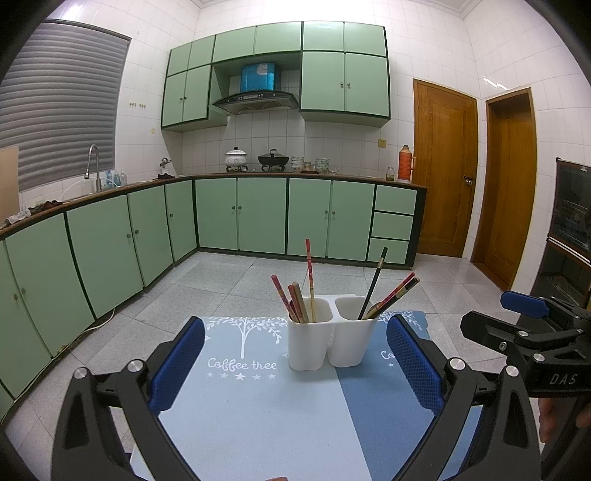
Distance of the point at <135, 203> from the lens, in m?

1.24 metres

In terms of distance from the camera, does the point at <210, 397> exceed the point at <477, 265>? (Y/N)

N

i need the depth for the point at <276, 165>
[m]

2.07 metres

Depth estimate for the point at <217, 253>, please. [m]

2.19 metres

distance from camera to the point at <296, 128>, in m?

2.15 metres

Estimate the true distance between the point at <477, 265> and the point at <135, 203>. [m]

3.44 metres

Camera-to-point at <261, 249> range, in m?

2.12 metres

